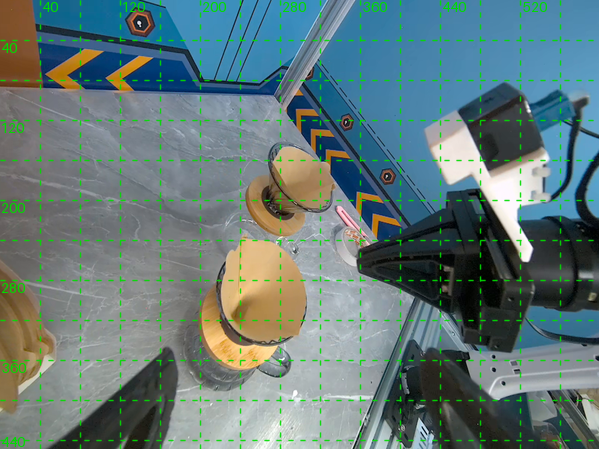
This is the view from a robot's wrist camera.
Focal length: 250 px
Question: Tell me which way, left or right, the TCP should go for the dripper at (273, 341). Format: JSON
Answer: {"estimate": "left"}

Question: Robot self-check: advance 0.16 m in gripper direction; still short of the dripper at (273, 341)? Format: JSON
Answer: {"estimate": false}

